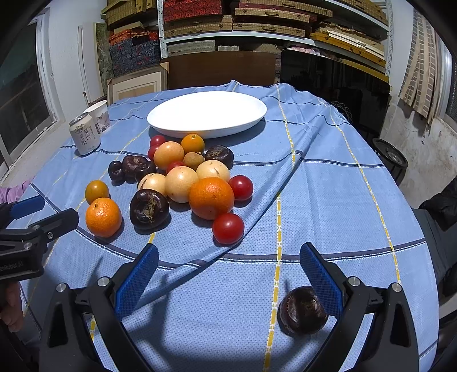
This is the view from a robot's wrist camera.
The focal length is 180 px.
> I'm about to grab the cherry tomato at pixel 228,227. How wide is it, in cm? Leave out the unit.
3.0
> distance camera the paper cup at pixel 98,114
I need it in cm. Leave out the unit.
32.4
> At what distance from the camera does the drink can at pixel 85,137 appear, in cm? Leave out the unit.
27.8
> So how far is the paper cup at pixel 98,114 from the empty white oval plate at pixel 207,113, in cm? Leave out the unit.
28.9
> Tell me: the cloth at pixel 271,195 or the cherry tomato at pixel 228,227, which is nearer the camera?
cherry tomato
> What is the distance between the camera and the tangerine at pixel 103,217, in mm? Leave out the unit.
152
